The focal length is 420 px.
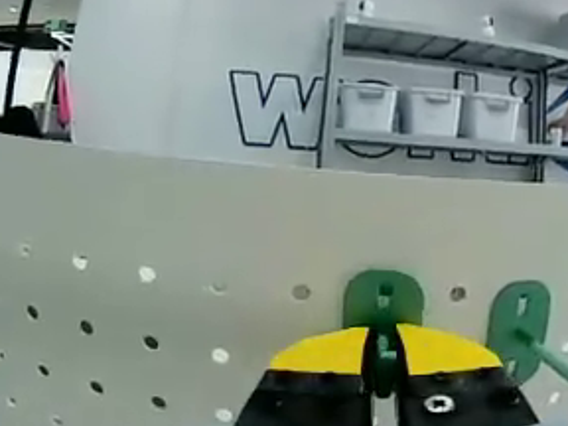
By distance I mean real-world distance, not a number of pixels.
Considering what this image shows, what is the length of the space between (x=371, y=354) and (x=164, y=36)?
2.538 meters

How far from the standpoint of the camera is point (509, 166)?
2.463 metres

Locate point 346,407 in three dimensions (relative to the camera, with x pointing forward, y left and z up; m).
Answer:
(0.082, -0.011, -0.042)

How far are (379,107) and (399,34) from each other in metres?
0.422

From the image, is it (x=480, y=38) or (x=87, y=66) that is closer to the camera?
(x=480, y=38)

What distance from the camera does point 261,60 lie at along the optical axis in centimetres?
243.3

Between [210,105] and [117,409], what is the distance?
8.101 ft

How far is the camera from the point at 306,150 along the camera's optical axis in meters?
2.504

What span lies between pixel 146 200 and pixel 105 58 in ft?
8.425

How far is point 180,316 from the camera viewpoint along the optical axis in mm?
136

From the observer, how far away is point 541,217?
0.125 meters

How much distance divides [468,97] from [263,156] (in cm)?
124.2

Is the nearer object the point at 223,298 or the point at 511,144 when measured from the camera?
the point at 223,298

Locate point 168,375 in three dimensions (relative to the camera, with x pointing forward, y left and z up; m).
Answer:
(0.139, 0.043, -0.059)

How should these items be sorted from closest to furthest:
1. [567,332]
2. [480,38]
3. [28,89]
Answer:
[567,332]
[480,38]
[28,89]

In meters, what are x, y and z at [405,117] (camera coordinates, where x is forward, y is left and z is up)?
(2.029, -0.618, 0.486)

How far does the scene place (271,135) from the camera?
8.197 ft

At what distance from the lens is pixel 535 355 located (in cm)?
13.2

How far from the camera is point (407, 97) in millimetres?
1977

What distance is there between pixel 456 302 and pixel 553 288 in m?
0.039

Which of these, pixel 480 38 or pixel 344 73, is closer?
pixel 480 38

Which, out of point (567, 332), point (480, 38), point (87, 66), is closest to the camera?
point (567, 332)

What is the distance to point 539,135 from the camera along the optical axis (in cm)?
241.4
